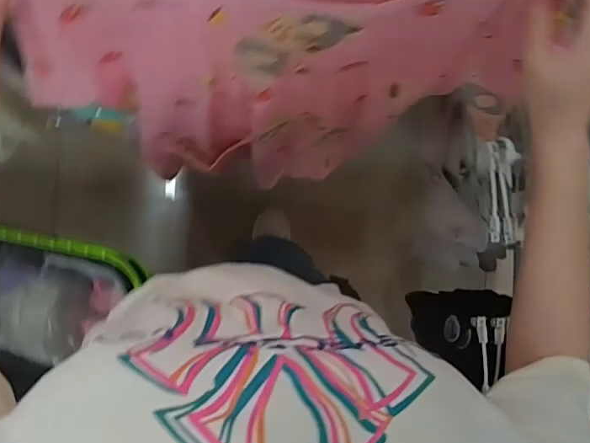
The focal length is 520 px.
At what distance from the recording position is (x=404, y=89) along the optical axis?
480 mm

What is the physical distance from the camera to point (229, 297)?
0.349m

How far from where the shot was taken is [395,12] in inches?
14.23

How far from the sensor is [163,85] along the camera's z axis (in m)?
0.453

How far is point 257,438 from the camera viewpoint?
0.708 ft

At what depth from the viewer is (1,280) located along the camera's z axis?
107.1 cm

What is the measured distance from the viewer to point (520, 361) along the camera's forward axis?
409mm

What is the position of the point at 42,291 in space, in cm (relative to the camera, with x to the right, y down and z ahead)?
(-54.8, 15.8, 103.3)

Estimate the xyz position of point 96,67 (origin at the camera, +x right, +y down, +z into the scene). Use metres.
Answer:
(-0.164, -0.134, 0.403)

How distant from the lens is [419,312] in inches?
41.23

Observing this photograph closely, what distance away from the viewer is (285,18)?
13.90 inches
